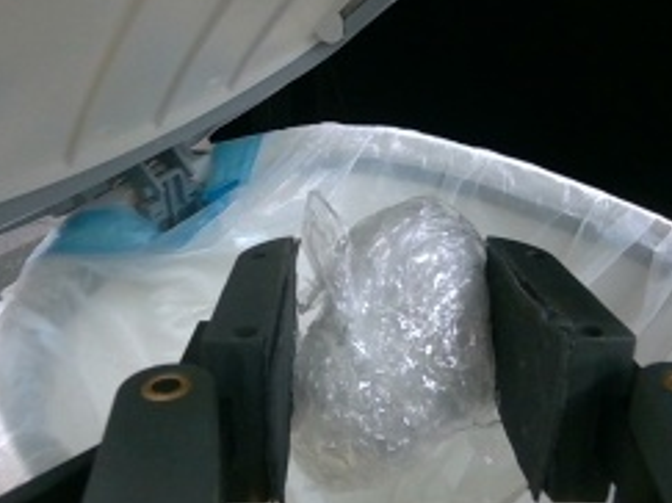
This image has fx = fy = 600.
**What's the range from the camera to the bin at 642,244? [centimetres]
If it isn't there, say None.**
20.4cm

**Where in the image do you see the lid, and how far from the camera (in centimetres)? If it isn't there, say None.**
100,37, 12.5cm

